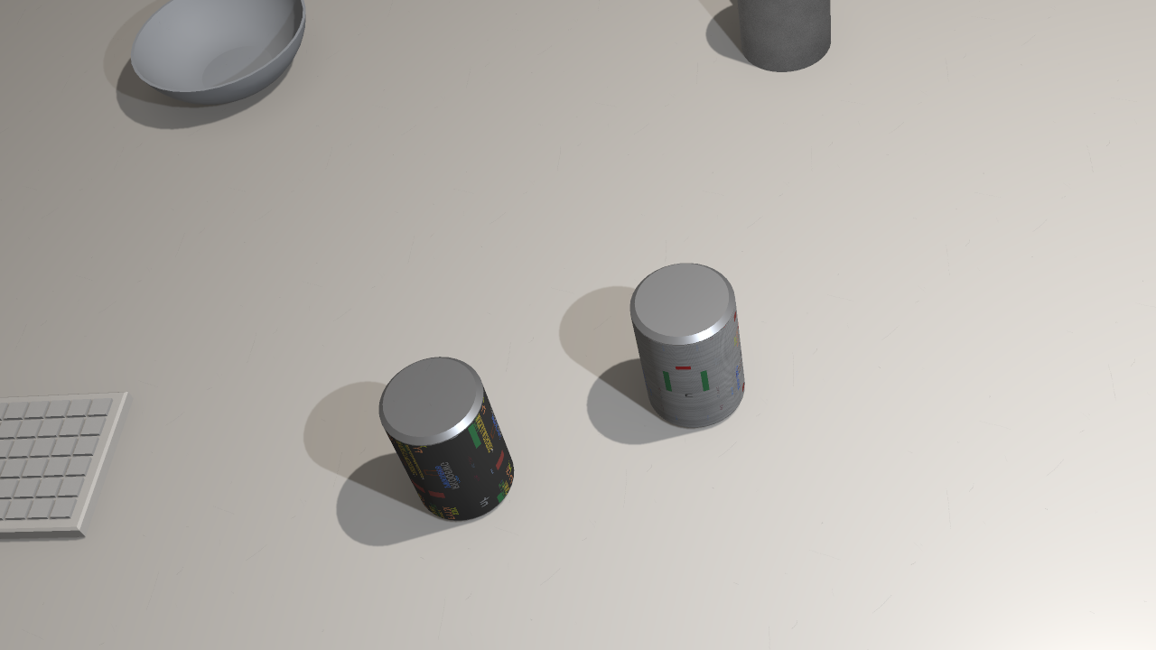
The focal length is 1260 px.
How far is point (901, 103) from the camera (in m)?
1.120
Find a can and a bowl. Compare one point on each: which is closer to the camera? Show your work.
Can: at (447, 438), depth ≈ 84.4 cm
Bowl: at (218, 47), depth ≈ 133.6 cm
Depths: 84.4 < 133.6
Closer to the camera: can
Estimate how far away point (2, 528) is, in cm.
97.7
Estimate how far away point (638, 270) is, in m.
1.050
